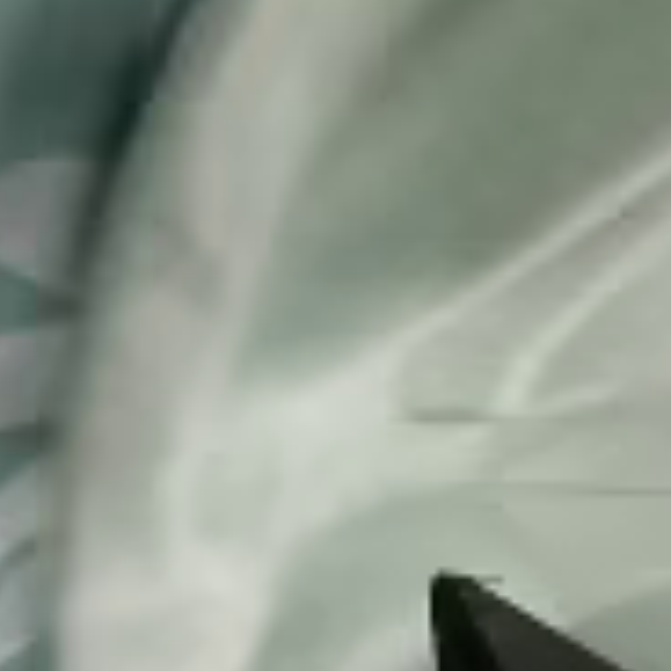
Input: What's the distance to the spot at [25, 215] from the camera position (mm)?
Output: 158 millimeters
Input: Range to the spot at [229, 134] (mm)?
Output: 166 millimeters
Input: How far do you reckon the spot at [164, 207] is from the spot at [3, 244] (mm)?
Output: 17 millimeters
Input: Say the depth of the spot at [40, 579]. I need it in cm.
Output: 19.8 centimeters
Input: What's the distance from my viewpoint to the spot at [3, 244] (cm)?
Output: 15.8 centimeters
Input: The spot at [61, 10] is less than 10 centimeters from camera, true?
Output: No
